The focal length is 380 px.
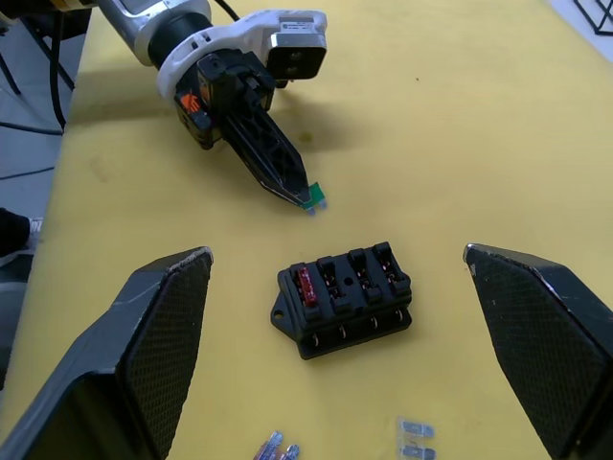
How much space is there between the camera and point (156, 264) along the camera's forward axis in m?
0.084

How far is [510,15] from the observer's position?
0.415 metres

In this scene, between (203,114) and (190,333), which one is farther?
(203,114)

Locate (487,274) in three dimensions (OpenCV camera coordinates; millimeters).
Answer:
(46, 12, 95)

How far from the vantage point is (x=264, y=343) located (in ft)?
0.665

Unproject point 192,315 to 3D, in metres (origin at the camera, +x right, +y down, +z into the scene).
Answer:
(-0.027, 0.021, 0.087)

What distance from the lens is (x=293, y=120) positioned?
29.9 centimetres

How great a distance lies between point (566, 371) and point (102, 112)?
1.104ft

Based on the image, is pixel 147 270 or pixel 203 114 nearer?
pixel 147 270

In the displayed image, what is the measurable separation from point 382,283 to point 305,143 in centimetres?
13.5

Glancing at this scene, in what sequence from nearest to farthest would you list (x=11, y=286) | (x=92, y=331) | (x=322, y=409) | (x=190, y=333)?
(x=92, y=331) → (x=190, y=333) → (x=322, y=409) → (x=11, y=286)

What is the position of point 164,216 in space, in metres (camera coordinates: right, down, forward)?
(-0.094, -0.008, 0.244)

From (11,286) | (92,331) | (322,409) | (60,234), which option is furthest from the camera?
(11,286)

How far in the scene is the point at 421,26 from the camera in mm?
393

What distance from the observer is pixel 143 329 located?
64 millimetres

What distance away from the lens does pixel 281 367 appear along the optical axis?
0.643ft

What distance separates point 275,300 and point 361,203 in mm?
90

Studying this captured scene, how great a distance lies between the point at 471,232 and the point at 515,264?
17.8 centimetres

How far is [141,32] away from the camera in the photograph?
25.2 centimetres

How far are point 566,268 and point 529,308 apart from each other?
0.011 m

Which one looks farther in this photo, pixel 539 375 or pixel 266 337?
pixel 266 337

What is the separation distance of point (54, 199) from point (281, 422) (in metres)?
0.208

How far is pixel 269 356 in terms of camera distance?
0.652ft
